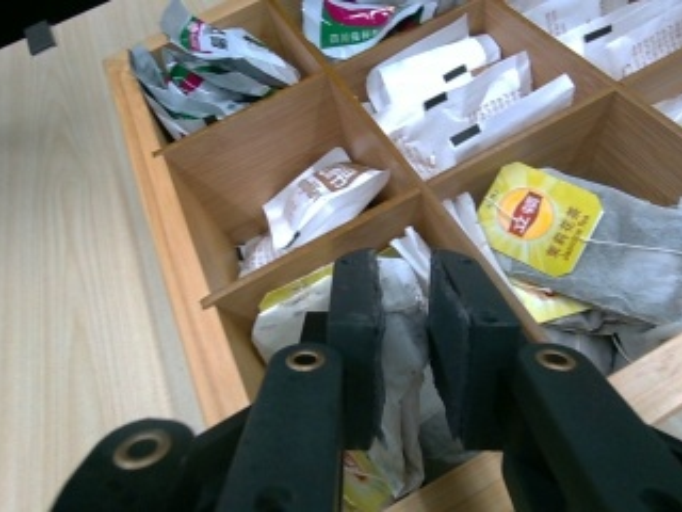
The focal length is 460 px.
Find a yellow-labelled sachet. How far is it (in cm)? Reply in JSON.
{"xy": [540, 212], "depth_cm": 13.7}
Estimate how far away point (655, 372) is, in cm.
9.9
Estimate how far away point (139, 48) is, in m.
0.202
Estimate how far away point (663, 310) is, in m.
0.123
